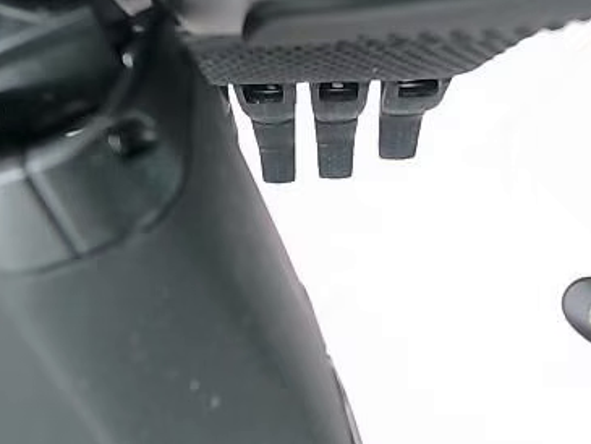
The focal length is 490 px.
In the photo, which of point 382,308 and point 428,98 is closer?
point 428,98

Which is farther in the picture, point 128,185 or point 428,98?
point 428,98

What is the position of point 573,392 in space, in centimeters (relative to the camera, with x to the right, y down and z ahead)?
(27.2, 16.8, 48.8)

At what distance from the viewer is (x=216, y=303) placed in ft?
0.215

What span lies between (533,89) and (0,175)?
22.67 inches

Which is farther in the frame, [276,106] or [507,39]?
[276,106]

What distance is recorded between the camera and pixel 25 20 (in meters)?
0.052

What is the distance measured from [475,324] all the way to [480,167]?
173mm

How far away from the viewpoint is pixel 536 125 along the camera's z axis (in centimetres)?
52.6

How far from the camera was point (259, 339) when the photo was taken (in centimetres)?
7.3

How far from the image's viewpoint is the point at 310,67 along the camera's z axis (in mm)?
84

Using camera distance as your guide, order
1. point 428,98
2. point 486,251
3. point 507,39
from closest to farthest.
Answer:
point 507,39 → point 428,98 → point 486,251

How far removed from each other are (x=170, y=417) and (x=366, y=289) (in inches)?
21.35

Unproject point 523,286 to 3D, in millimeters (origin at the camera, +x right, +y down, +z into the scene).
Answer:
(237, 66, 518)

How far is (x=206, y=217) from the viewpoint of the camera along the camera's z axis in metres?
0.063

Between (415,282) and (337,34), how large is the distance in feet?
1.746

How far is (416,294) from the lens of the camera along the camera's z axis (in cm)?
56.9

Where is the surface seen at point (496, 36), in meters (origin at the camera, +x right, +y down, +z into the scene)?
(0.028, -0.026, 0.070)

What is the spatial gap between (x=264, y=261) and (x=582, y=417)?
53.1cm

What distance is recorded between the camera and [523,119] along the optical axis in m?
0.533

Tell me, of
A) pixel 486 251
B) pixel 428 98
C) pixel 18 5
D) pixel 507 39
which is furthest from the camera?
pixel 486 251

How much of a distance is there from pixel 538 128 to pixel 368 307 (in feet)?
0.894

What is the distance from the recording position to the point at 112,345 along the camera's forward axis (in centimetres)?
6.1
